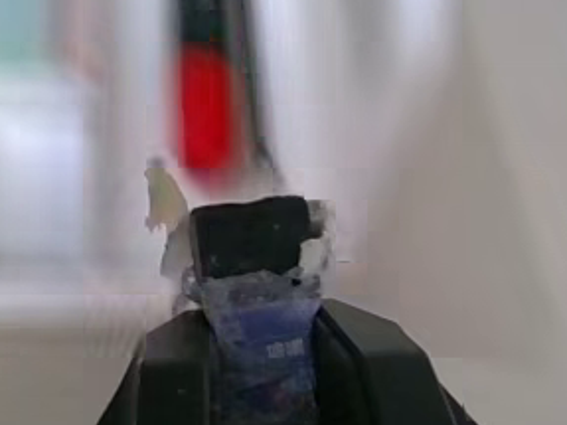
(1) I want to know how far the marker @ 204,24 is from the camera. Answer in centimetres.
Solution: 22.6 cm
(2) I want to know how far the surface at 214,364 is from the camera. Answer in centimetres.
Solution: 8.0 cm
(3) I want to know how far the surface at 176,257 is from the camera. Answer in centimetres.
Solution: 11.0 cm
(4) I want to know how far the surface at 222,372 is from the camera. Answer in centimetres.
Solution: 8.5 cm
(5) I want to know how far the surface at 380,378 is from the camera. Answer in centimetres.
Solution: 7.4 cm
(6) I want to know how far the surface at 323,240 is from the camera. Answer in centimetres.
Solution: 9.7 cm
